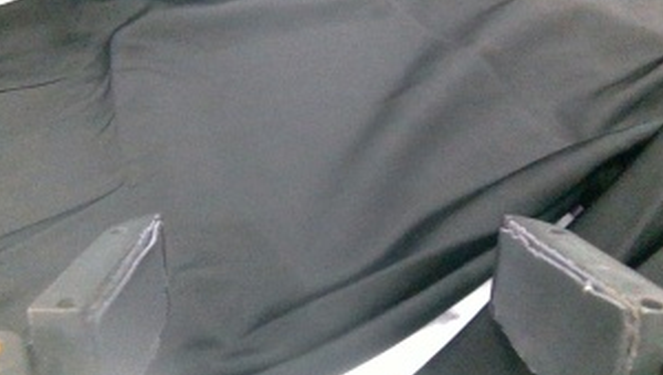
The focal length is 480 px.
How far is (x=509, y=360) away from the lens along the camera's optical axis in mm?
113

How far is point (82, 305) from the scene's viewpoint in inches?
2.34

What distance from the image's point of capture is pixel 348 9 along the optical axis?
0.644 feet

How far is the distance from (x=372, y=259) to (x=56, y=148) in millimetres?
113

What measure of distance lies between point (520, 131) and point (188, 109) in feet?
0.36

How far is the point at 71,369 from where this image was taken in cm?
5.7

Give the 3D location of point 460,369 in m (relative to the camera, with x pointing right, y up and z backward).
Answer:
(0.031, -0.044, -0.115)

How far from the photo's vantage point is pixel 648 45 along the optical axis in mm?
180

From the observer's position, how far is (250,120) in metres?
0.16

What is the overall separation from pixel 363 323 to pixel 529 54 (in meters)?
0.12

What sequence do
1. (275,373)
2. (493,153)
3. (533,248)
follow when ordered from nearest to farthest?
1. (533,248)
2. (275,373)
3. (493,153)

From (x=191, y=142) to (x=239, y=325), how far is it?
0.219 feet

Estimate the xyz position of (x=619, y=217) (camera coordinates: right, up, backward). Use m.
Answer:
(0.077, -0.008, -0.135)

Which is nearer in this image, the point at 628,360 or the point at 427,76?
the point at 628,360

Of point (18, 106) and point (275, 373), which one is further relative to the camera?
point (18, 106)

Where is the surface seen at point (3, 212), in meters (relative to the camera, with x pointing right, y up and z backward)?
(-0.104, -0.008, -0.143)

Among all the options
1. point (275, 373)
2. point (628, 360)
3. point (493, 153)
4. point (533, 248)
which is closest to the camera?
point (628, 360)

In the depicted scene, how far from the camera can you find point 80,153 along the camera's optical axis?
6.13 inches

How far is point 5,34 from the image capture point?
0.19 metres

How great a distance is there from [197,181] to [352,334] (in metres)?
0.07

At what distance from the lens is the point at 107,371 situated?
0.199 feet

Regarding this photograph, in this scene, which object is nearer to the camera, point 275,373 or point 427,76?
point 275,373
